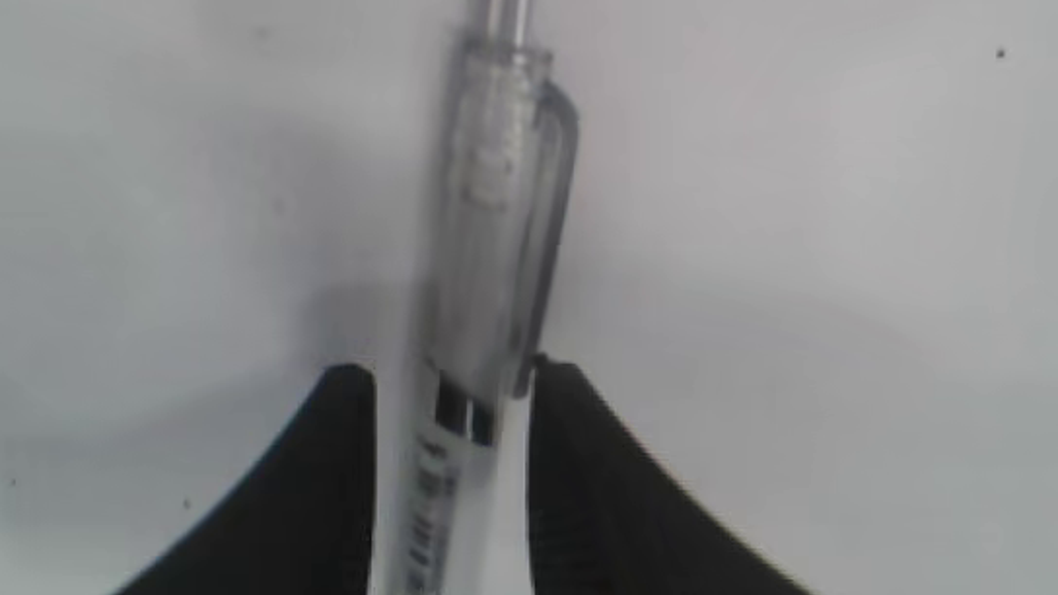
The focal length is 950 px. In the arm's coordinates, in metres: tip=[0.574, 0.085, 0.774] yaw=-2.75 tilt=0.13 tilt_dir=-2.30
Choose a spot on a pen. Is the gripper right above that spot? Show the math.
Pen: at (487, 271)
Going straight down, the gripper lands at: (450, 412)
Offset right in the picture ≈ 0.004 m
Offset up in the picture ≈ 0.020 m
Picture right, in the arm's axes = (cos(yaw), sin(yaw)) = (cos(-2.75), sin(-2.75)) = (-0.924, -0.382)
Picture up, in the arm's axes = (-sin(yaw), cos(yaw)) = (0.382, -0.924)
Move = offset right × picture right + offset up × picture up = 0.004 × (-0.924, -0.382) + 0.020 × (0.382, -0.924) = (0.004, -0.020) m
New position = tip + move = (0.574, 0.085) + (0.004, -0.020) = (0.578, 0.065) m
Distance to move = √(0.004² + (-0.020)²) = 0.02040 m
Lined up (within 0.02 m)? 0.02040 ≥ 0.02, so no
